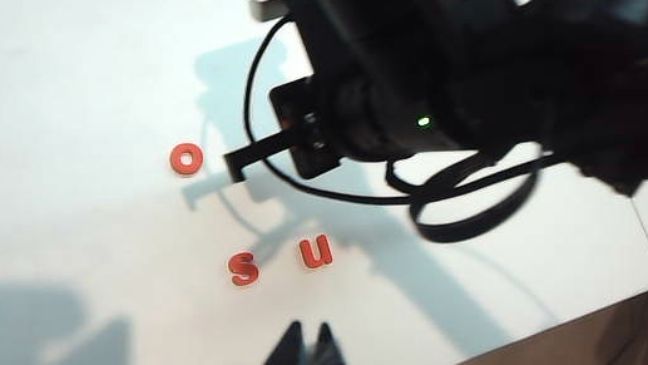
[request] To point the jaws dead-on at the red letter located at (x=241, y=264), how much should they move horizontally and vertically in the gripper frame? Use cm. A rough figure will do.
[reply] left by 9 / down by 22
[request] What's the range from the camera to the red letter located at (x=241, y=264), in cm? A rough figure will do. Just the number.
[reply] 43
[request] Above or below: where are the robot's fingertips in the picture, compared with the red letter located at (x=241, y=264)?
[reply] below
